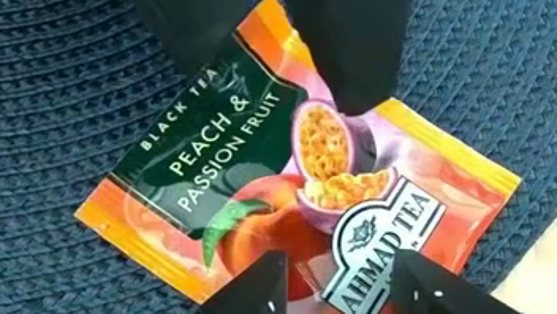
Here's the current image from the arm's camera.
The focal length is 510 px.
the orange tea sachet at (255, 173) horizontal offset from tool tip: left by 1.6 centimeters
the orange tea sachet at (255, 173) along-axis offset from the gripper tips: 1.8 centimeters
